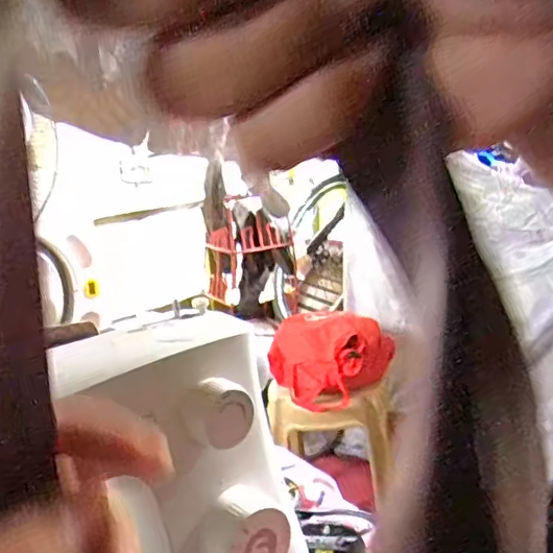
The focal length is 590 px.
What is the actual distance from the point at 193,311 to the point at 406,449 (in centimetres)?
137.2

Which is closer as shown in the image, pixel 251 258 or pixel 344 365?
pixel 344 365

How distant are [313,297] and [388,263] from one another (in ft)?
1.927

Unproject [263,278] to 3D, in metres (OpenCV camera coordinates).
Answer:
(-0.051, 0.006, 2.288)

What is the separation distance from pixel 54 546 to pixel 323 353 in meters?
1.304

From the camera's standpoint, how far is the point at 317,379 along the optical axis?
1401mm

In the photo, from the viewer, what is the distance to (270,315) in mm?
2365

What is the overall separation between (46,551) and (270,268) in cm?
213.9

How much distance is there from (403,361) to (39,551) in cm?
167.0

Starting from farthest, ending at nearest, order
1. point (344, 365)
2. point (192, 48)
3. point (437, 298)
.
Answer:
point (437, 298) → point (344, 365) → point (192, 48)

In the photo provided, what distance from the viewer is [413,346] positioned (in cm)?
170.1

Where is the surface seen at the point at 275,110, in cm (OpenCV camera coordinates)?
(0.0, -3.2, 11.2)

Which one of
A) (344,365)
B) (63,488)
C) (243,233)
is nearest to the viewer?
(63,488)

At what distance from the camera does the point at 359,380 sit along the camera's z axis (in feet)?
4.544

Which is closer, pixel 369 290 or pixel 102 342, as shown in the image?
pixel 102 342

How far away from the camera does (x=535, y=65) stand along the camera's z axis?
0.381ft

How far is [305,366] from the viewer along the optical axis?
143.5 centimetres

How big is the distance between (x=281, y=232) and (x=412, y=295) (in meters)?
0.636

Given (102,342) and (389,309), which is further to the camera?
(389,309)

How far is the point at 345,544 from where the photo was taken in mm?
554

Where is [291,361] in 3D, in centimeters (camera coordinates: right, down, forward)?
(3.8, 21.4, 147.5)

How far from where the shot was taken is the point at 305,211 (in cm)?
239.3

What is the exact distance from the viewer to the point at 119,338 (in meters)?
0.437
